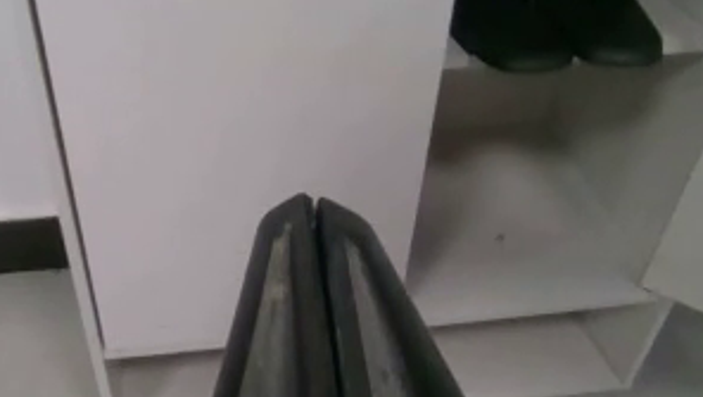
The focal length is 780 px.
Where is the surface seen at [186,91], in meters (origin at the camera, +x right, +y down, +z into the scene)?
(-0.089, -0.057, 0.415)

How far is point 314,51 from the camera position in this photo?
423 millimetres

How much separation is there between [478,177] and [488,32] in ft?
0.715

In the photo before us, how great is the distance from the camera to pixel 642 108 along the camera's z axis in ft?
2.047

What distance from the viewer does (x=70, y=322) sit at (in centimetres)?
68.1

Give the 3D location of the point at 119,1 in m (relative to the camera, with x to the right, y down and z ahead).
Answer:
(-0.114, -0.096, 0.376)

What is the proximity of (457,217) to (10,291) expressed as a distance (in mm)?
415

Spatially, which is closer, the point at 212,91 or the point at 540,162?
the point at 212,91

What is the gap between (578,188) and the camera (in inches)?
27.57

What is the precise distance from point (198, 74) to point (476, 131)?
1.299 feet

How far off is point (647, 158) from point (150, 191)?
378 millimetres

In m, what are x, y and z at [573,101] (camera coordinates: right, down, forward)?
(0.193, -0.084, 0.724)

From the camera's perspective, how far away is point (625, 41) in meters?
0.515

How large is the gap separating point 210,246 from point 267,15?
5.99 inches

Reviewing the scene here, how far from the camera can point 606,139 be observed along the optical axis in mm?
671

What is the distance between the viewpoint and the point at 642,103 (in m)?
0.624

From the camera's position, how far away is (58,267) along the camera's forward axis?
72.9 centimetres

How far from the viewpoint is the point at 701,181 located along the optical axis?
56.3 cm

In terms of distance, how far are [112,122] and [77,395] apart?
1.021 ft

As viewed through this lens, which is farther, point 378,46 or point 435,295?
point 435,295

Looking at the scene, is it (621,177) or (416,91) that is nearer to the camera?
(416,91)
